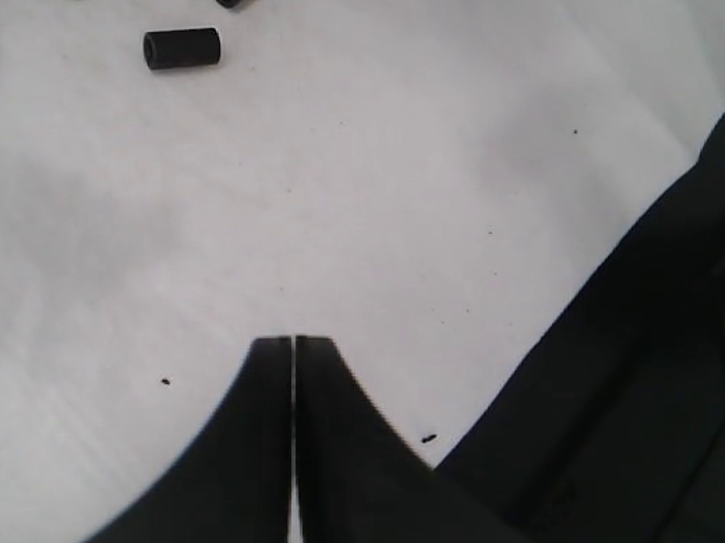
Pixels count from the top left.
What's the real length of the sleeves, longest dimension?
(1) 3.6 cm (2) 0.7 cm (3) 2.1 cm (4) 1.3 cm
1
I'm curious how wide the sleeves is.
1.8 cm
